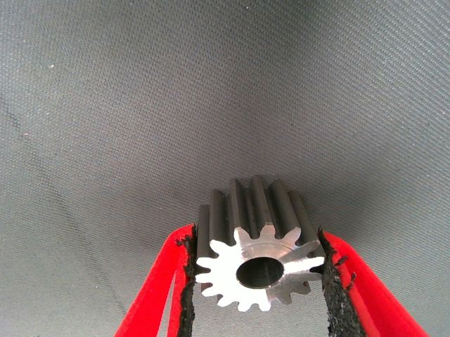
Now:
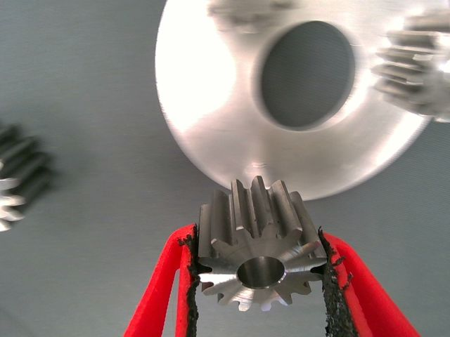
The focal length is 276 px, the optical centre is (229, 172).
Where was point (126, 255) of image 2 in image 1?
[359, 140]
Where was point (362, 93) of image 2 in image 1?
out of view
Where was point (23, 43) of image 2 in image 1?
out of view
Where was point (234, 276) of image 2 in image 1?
moved
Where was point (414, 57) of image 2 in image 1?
out of view
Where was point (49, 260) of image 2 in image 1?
[210, 111]
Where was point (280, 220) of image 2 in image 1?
on the gripper
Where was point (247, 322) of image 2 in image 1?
[426, 303]
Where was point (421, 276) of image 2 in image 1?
out of view
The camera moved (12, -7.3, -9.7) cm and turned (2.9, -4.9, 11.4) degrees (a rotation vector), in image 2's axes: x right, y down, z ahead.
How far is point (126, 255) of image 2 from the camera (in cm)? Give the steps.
Match in image 1: (359, 140)
Lens distortion: small
Without the rotation = (359, 140) rotated by (-2.9, 4.9, -11.4) degrees = (380, 125)
Shift in x = 380 - 126 = 254 px
Pixels from centre = 380 - 229 = 151 px
Depth = (focal length * move right - pixels from centre * move ahead) / shift = (276 * 12 - 151 * (-9.7)) / 254 = (3312 - (-1464.7)) / 254 = 4776.7 / 254 = 18.8 cm
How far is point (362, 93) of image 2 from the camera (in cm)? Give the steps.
Match in image 1: out of view, so can't triangulate
Estimated depth ~ 13.9 cm
